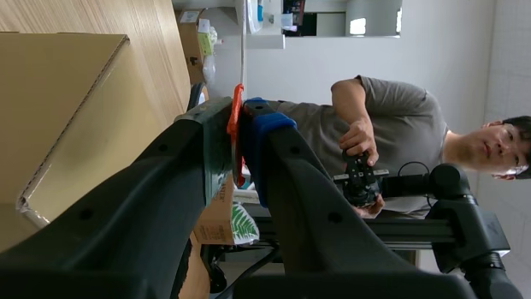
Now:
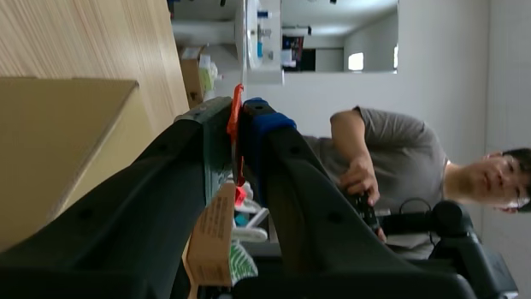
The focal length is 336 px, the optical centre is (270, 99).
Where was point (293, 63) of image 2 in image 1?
[294, 28]
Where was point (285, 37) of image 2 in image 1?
[285, 0]
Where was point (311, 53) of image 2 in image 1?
[312, 17]
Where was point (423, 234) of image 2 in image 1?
[421, 196]
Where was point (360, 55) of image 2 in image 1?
[362, 19]
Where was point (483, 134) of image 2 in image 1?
[483, 100]
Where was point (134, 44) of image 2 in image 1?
[128, 3]
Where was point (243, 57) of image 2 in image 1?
[243, 21]
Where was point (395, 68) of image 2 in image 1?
[398, 32]
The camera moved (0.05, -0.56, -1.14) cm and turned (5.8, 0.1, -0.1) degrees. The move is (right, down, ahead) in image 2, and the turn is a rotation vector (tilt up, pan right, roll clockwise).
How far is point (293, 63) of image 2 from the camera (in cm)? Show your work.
Match in image 1: (294, 28)
Lens distortion: small
Without the rotation = (294, 28) rotated by (-5.8, -0.1, 0.1) degrees = (293, 63)
Disparity in x = 293 - 293 = 0 px, too small to triangulate
Depth ≈ 273.1 cm
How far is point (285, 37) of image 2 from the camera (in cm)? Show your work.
Match in image 1: (285, 0)
Lens distortion: small
Without the rotation = (285, 0) rotated by (-5.8, -0.1, 0.1) degrees = (284, 36)
Disparity in x = 284 - 285 = -1 px, too small to triangulate
Depth ≈ 276.1 cm
